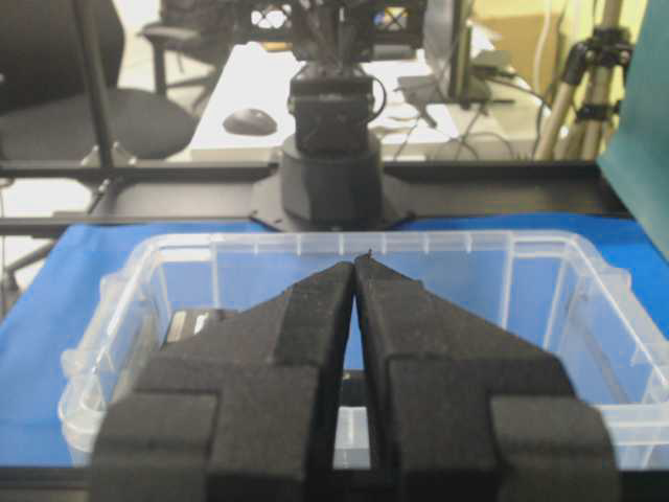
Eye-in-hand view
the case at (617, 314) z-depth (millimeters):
393
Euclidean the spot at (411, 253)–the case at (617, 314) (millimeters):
146
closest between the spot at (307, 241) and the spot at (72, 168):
spot at (307, 241)
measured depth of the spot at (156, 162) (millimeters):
953
